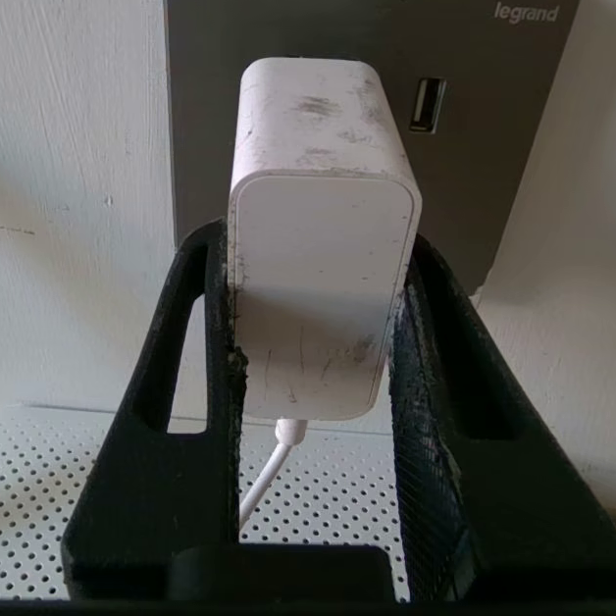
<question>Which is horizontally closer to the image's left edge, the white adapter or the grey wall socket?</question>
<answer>the white adapter</answer>
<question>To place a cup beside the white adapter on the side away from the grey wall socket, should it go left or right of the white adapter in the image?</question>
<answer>left</answer>
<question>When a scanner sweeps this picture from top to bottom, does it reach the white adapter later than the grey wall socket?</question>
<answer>yes</answer>
